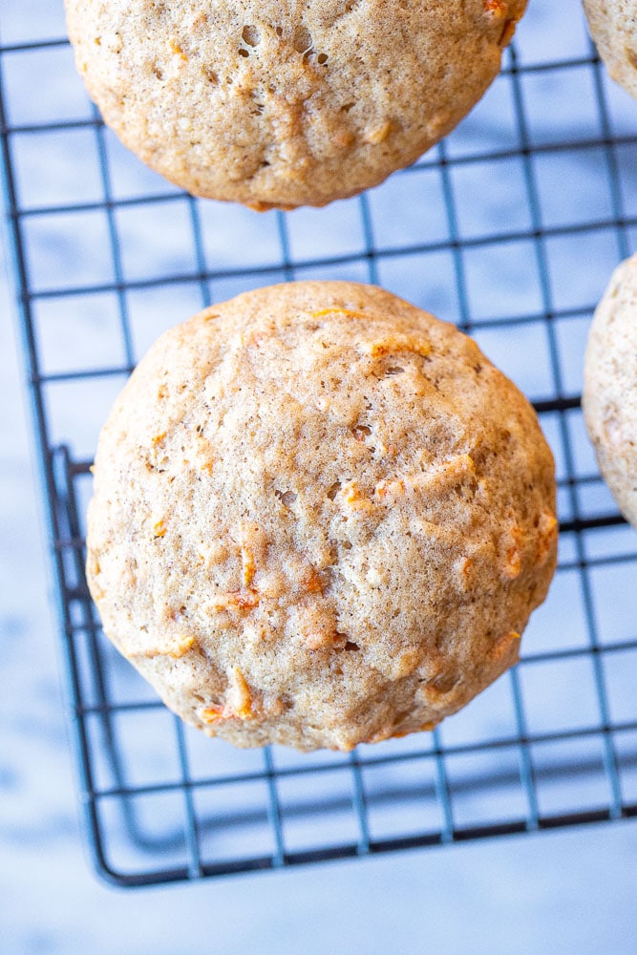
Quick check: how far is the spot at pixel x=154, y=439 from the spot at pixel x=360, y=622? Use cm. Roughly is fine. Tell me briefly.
Somewhere around 4 centimetres.
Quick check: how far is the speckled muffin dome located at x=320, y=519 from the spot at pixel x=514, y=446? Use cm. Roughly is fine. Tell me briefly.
Somewhere around 3 centimetres.
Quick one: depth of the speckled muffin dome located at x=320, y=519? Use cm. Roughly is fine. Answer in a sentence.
The depth is 23 centimetres.
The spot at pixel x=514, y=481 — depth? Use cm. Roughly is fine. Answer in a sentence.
The depth is 24 centimetres.
